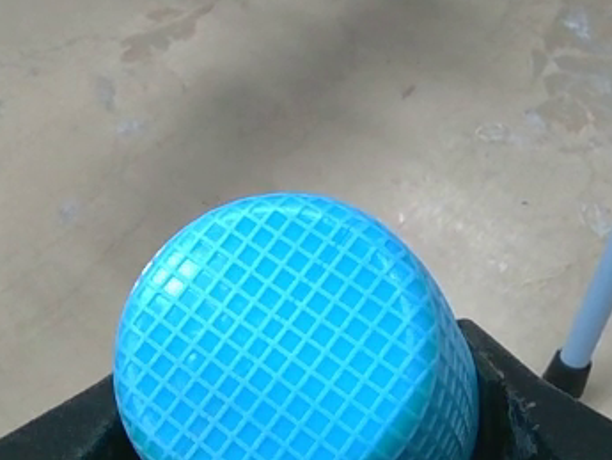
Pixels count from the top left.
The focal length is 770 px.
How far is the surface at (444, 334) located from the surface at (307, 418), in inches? 0.7 inches
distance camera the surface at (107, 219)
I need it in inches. 19.6 inches
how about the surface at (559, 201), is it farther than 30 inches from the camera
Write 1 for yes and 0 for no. 0
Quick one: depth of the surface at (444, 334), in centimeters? 8.4 centimeters
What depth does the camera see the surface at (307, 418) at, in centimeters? 7.8 centimeters
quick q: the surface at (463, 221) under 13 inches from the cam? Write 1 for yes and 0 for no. 0
